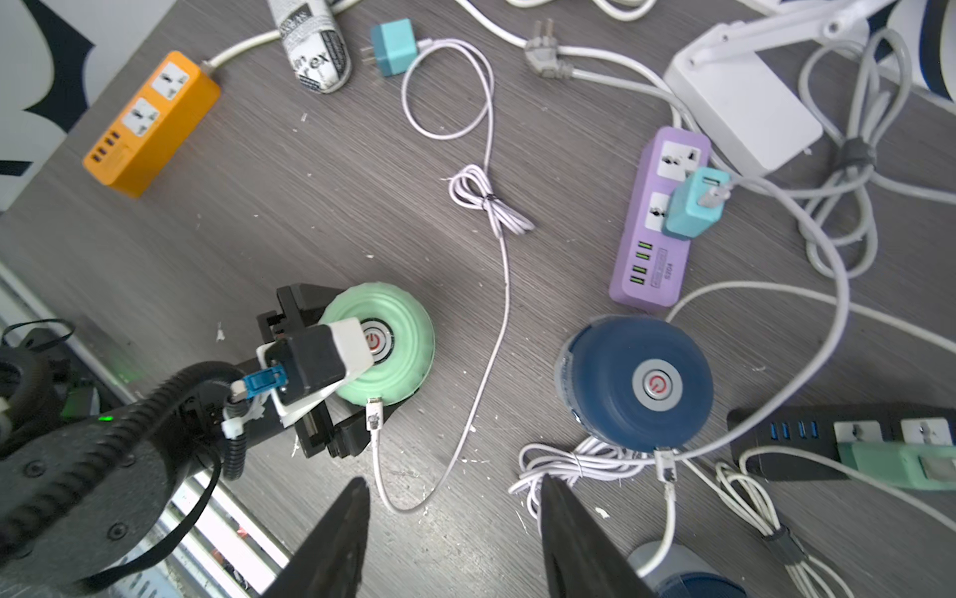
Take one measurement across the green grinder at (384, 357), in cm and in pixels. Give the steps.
True span ≈ 8.1 cm
Opposite edges: (363, 283), (397, 402)
Span in pixels = √((397 - 363)² + (402 - 283)²) = 124 px
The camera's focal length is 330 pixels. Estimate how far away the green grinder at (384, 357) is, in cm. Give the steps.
Depth = focal length × true span / span in pixels = 330 × 8.1 / 124 = 21.6 cm
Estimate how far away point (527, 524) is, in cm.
30.6
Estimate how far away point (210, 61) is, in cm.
40.0
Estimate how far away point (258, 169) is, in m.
0.387
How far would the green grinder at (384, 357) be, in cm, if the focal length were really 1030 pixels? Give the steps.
Depth = focal length × true span / span in pixels = 1030 × 8.1 / 124 = 67.3 cm
